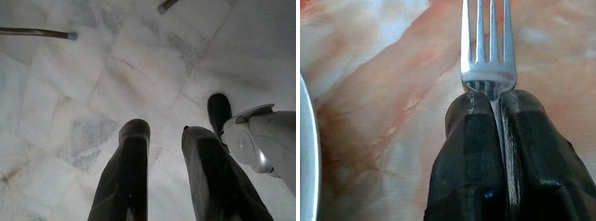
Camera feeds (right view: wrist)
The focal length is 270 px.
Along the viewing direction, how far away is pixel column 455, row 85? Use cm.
11.4 centimeters
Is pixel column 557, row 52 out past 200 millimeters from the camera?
no
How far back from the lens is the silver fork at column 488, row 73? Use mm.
117 millimeters
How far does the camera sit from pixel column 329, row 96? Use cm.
11.7 centimeters
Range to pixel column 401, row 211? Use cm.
9.0 centimeters
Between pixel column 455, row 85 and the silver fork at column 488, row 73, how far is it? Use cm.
1.6 centimeters
